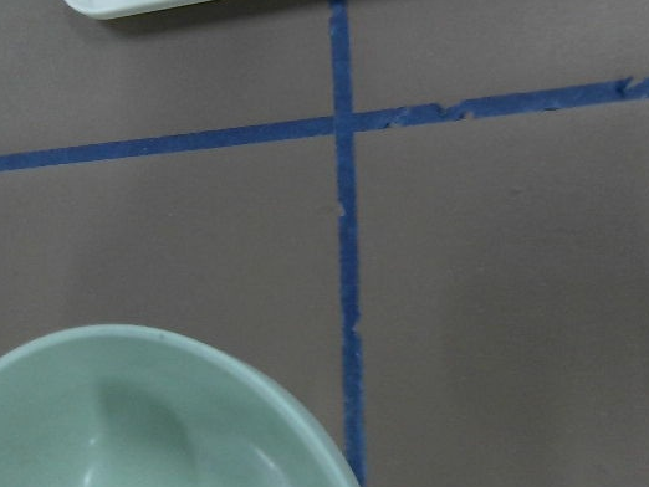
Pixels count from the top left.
i need the depth for the surface at <516, 139>
Tell me briefly.
Roughly 10.7 inches.

Is it the case that the surface at <361, 277> lies farther from the camera than the surface at <107, 35>? Return a boolean.
False

What distance is the surface at <170, 5> from the camera at? Tell me briefly.
Roughly 12.7 inches.

